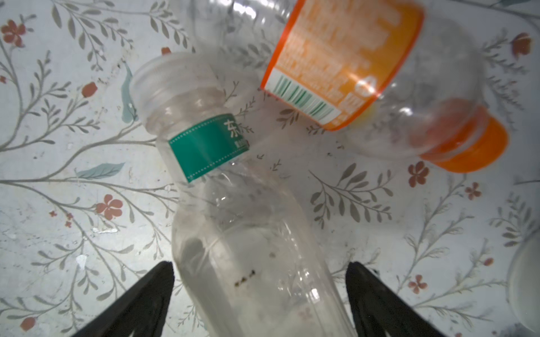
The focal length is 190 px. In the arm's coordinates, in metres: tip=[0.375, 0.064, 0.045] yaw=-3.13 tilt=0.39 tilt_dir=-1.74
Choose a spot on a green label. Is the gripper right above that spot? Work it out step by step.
Green label: pixel (207, 147)
Going straight down, the gripper lands at: (254, 238)
Error right in the image ≈ -0.021 m
Error up in the image ≈ 0.058 m
Image right, in the arm's axes = (cos(yaw), sin(yaw)) = (cos(-3.13), sin(-3.13)) = (-1.000, -0.012)
Image up, in the arm's axes = (-sin(yaw), cos(yaw)) = (0.012, -1.000)
Move = error right · image right + error up · image up = -0.021 · (-1.000, -0.012) + 0.058 · (0.012, -1.000) = (0.022, -0.058) m
Goal = tip + move = (0.375, 0.064) + (0.022, -0.058) = (0.397, 0.006) m
Distance to move = √(0.022² + (-0.058)²) = 0.062 m
Lined up (within 0.02 m)? 0.062 ≥ 0.02, so no
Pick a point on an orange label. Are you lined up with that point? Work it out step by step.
Orange label: pixel (365, 66)
Going straight down, the gripper lands at: (254, 238)
Error right in the image ≈ 0.035 m
Error up in the image ≈ 0.084 m
Image right, in the arm's axes = (cos(yaw), sin(yaw)) = (cos(-3.13), sin(-3.13)) = (-1.000, -0.012)
Image up, in the arm's axes = (-sin(yaw), cos(yaw)) = (0.012, -1.000)
Move = error right · image right + error up · image up = 0.035 · (-1.000, -0.012) + 0.084 · (0.012, -1.000) = (-0.034, -0.084) m
Goal = tip + move = (0.375, 0.064) + (-0.034, -0.084) = (0.341, -0.020) m
Distance to move = √((-0.034)² + (-0.084)²) = 0.091 m
Lined up (within 0.02 m)? 0.091 ≥ 0.02, so no
